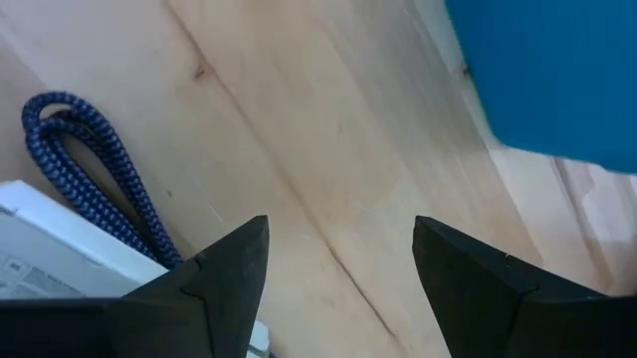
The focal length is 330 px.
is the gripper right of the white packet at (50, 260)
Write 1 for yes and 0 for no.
1
